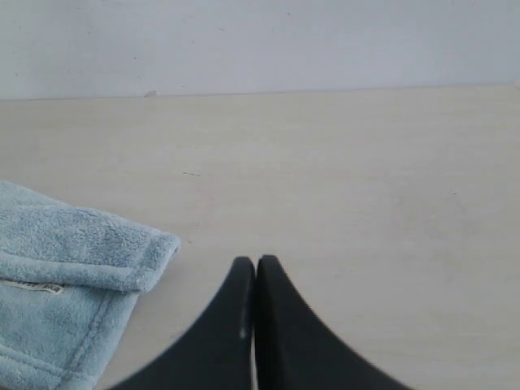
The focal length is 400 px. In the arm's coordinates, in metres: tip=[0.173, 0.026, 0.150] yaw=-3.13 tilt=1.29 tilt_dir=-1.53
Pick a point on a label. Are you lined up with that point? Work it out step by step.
Label: pixel (54, 288)
Spot straight below the gripper: below the picture
Offset right in the picture ≈ -0.173 m
Offset up in the picture ≈ 0.131 m
Picture right, in the arm's axes = (cos(yaw), sin(yaw)) = (cos(-3.13), sin(-3.13)) = (-1.000, -0.012)
Picture up, in the arm's axes = (-sin(yaw), cos(yaw)) = (0.012, -1.000)
Move = offset right * picture right + offset up * picture up = -0.173 * (-1.000, -0.012) + 0.131 * (0.012, -1.000) = (0.175, -0.129) m
Target = tip + move = (0.173, 0.026) + (0.175, -0.129) = (0.348, -0.103) m
Distance to move = sqrt(0.175^2 + (-0.129)^2) = 0.217 m
Lined up (within 0.02 m)? 0.217 >= 0.02, so no
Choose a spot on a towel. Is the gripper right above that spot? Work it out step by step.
Towel: pixel (78, 264)
Spot straight below the gripper: below the picture
Offset right in the picture ≈ -0.158 m
Offset up in the picture ≈ 0.148 m
Picture right, in the arm's axes = (cos(yaw), sin(yaw)) = (cos(-3.13), sin(-3.13)) = (-1.000, -0.012)
Picture up, in the arm's axes = (-sin(yaw), cos(yaw)) = (0.012, -1.000)
Move = offset right * picture right + offset up * picture up = -0.158 * (-1.000, -0.012) + 0.148 * (0.012, -1.000) = (0.160, -0.146) m
Target = tip + move = (0.173, 0.026) + (0.160, -0.146) = (0.333, -0.120) m
Distance to move = sqrt(0.160^2 + (-0.146)^2) = 0.217 m
Lined up (within 0.02 m)? 0.217 >= 0.02, so no
